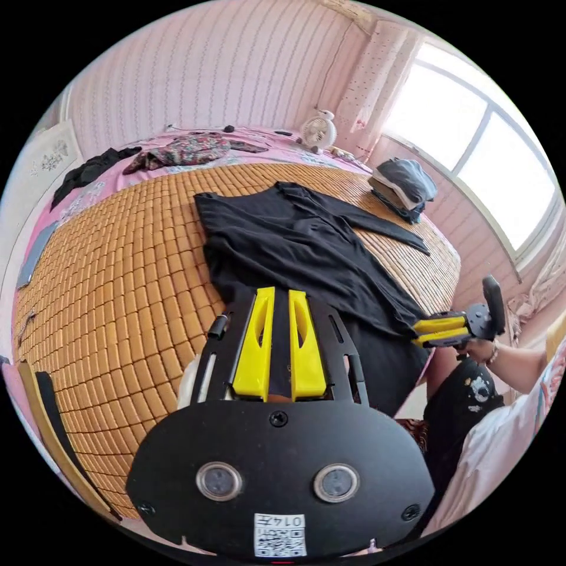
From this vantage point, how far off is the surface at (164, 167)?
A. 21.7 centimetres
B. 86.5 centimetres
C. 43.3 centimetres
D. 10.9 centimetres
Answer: C
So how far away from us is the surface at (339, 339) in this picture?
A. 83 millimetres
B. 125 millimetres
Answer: A
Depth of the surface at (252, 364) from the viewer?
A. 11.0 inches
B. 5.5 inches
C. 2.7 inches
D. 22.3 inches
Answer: C
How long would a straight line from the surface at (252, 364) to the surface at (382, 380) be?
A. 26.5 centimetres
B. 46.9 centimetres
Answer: A
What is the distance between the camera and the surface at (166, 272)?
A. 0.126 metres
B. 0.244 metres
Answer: B
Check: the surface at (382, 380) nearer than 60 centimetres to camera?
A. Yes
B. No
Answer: A
